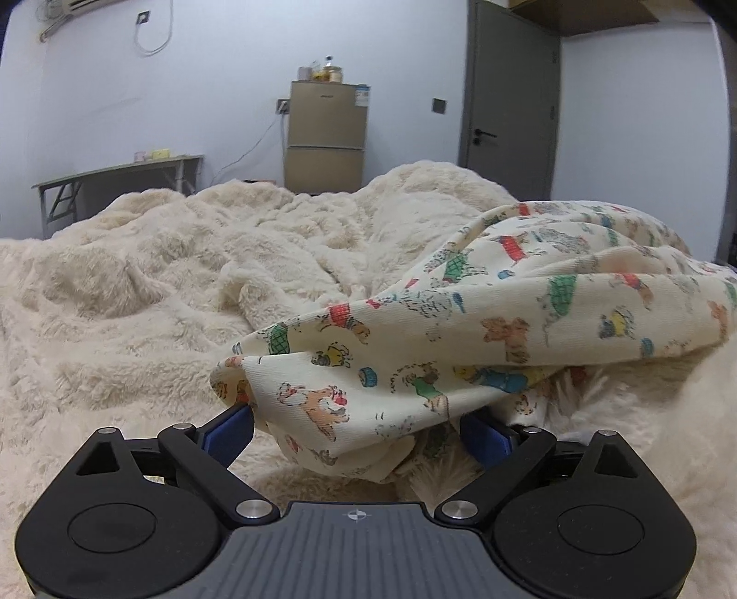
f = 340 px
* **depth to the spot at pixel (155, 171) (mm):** 1545
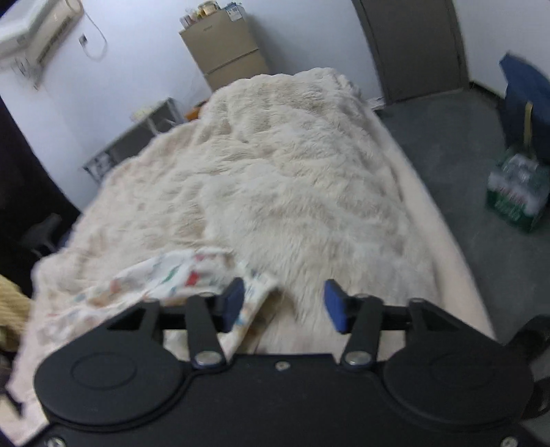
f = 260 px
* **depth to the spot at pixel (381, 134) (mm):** 561
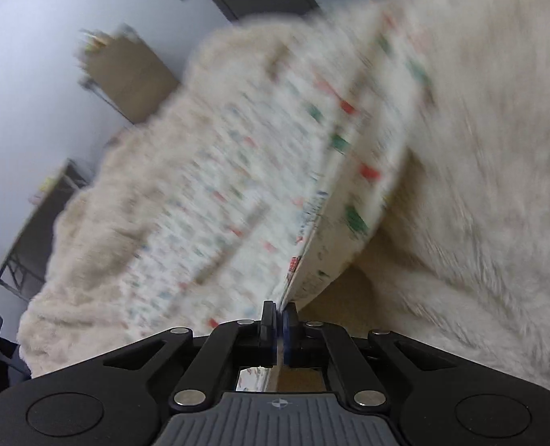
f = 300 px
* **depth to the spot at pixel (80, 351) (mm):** 468
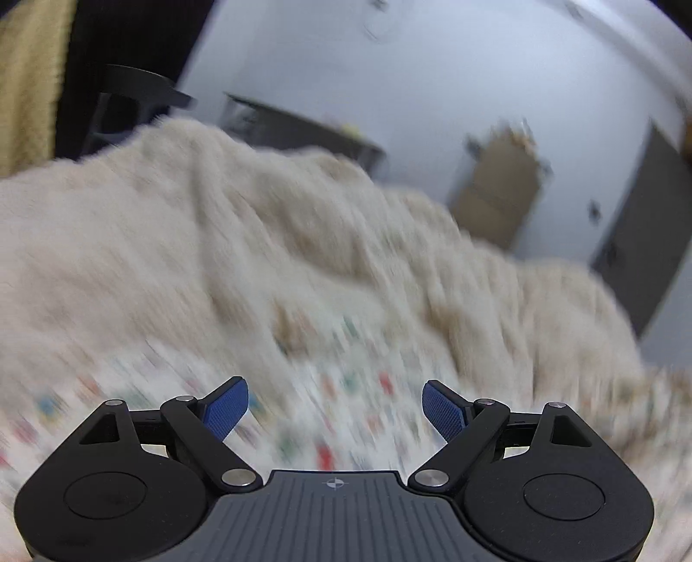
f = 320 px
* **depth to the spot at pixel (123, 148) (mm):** 436
